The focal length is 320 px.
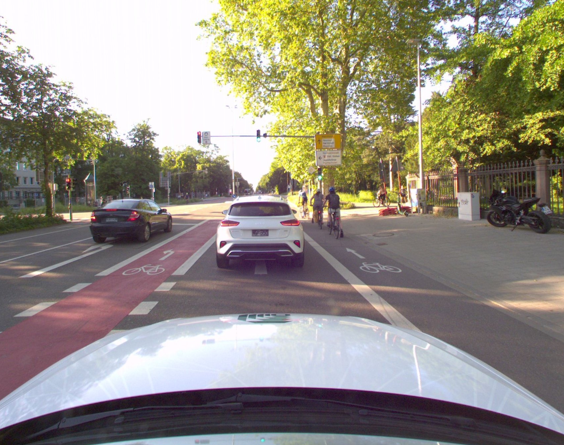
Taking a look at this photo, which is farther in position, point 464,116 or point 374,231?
point 464,116

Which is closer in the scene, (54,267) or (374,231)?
(54,267)

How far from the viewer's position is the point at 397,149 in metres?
75.6

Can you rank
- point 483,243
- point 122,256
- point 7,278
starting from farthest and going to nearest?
1. point 483,243
2. point 122,256
3. point 7,278

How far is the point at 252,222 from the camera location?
20.2ft

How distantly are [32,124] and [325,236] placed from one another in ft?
56.0

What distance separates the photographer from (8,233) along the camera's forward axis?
15.5m

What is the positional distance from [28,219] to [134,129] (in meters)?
47.6

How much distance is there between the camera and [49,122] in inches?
673

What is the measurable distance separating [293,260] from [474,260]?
3710mm

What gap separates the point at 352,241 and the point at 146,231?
6.66 meters

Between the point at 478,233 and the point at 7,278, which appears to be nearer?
the point at 7,278

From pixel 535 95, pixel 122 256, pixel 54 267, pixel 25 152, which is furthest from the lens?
pixel 25 152

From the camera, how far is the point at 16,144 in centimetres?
1658

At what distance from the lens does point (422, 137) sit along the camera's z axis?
1629 centimetres

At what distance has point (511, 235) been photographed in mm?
9031

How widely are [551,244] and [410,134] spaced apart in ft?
38.9

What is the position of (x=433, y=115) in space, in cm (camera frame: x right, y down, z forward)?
(782, -552, 1685)

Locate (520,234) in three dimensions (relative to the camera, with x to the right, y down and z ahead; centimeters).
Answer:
(625, 28, 904)

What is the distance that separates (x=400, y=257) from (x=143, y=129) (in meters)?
62.9

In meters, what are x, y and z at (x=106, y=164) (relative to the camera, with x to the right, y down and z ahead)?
(-32.44, -10.51, 56.31)

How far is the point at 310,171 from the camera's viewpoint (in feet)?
73.3

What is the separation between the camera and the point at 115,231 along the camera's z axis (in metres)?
9.48
